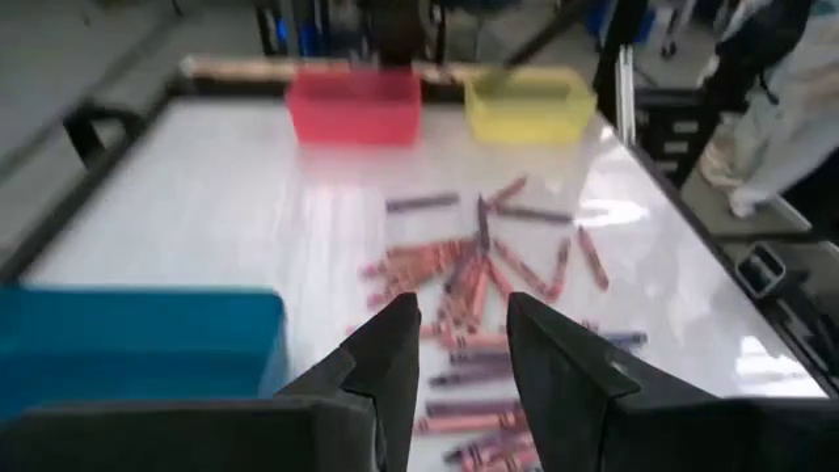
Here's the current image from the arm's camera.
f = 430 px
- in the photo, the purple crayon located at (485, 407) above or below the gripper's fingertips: below
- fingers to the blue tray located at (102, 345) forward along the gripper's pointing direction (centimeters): 19.9
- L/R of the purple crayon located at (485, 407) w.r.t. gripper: right
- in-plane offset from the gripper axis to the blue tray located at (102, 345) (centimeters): left by 27.5, down by 14.3
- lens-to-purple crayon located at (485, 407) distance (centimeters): 33.8
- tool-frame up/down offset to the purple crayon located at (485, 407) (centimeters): down by 18.4
